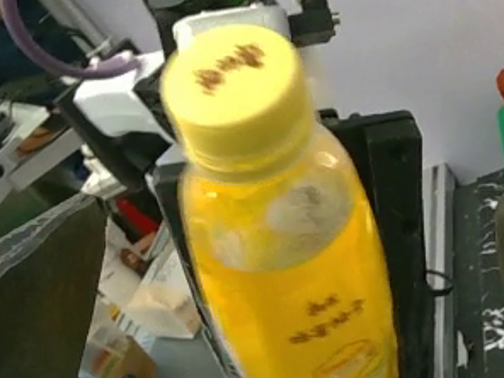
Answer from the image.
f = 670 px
> If a printer prints this photo starting from its top edge, which of the yellow cap at (234, 91) or the bottle at (280, 227) gets printed first?
[1] the bottle
[2] the yellow cap
2
> Using screen coordinates where y increases downward, is the dy needed to move a cursor from the yellow cap at (234, 91) to the bottle at (280, 227) negative or positive?
[1] positive
[2] negative
1
